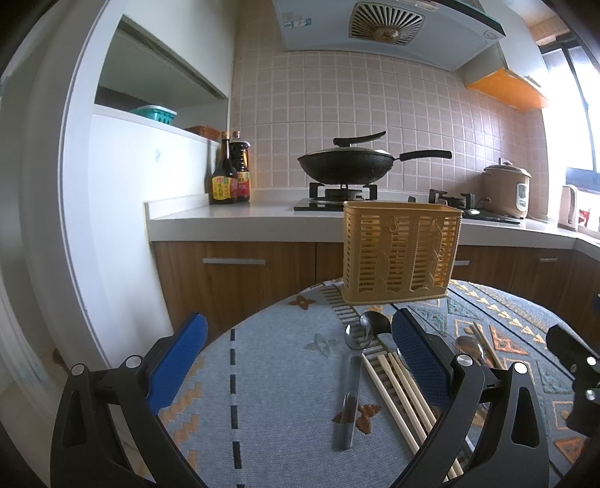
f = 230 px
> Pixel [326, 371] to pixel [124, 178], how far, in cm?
50.5
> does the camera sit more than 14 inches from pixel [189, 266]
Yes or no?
yes
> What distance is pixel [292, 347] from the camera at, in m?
0.248
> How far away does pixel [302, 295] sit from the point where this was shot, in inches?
14.3
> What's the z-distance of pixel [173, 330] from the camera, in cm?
55.7
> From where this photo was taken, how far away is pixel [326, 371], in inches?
8.3
